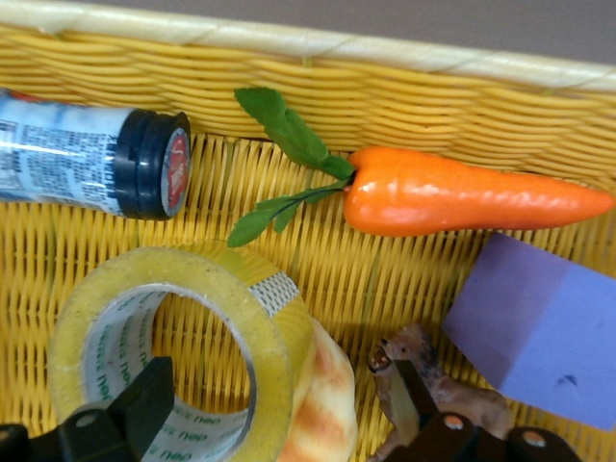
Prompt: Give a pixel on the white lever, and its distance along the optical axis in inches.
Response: I'd need a view that shows the white lever, and this one doesn't.

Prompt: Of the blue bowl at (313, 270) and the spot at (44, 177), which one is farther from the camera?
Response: I can't tell, because I don't see any blue bowl.

Prompt: how far is the spot at (595, 330) from the carrot at (462, 204) in real life
In inches, please.
Response: approximately 2.9 in

Prompt: If you measured from the camera, would the spot at (198, 177) or the spot at (498, 111) be closer?
Response: the spot at (498, 111)

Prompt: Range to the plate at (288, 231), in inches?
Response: I can't tell, because I don't see any plate.

